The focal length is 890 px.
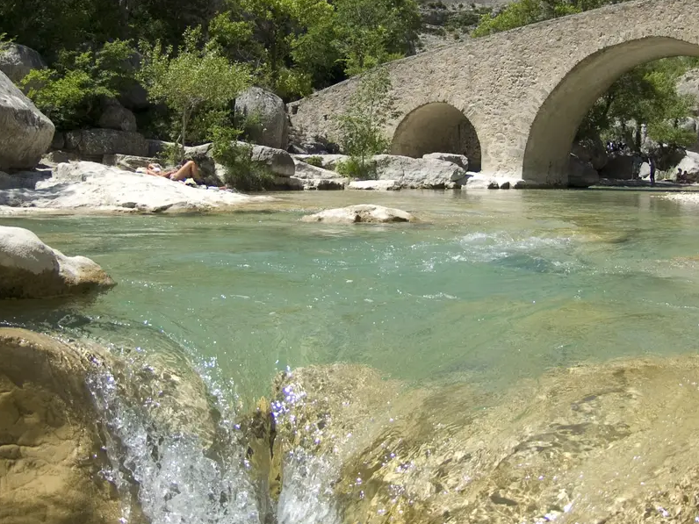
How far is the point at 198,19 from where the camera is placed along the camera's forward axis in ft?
95.8

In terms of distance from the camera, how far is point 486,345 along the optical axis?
4.37 m

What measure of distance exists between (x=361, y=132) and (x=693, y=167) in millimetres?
11312

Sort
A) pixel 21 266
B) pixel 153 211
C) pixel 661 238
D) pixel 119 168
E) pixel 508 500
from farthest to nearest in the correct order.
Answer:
pixel 119 168
pixel 153 211
pixel 661 238
pixel 21 266
pixel 508 500

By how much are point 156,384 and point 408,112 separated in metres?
23.2

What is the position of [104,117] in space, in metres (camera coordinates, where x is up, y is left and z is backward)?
(3.38, 5.68, -20.60)

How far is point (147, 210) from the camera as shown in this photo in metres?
12.2

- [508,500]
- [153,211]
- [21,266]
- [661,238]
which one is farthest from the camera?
[153,211]

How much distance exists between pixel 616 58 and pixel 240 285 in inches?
744

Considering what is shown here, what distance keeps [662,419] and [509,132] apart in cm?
2130

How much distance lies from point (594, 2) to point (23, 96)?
25.5m

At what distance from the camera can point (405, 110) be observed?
26.4m

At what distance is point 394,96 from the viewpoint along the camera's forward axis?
26.5 meters

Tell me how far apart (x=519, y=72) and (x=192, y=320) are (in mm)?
20147

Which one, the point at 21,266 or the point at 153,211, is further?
the point at 153,211

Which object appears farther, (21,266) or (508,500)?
(21,266)

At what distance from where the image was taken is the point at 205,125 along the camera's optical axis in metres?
21.1

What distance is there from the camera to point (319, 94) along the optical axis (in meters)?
28.0

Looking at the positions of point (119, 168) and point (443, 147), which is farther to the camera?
point (443, 147)

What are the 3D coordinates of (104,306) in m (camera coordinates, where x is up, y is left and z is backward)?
(-0.24, 1.35, -4.98)

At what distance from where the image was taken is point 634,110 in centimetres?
2840

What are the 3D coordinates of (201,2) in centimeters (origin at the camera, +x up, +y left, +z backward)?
(869, 493, -2926)

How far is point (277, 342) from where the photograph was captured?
444cm
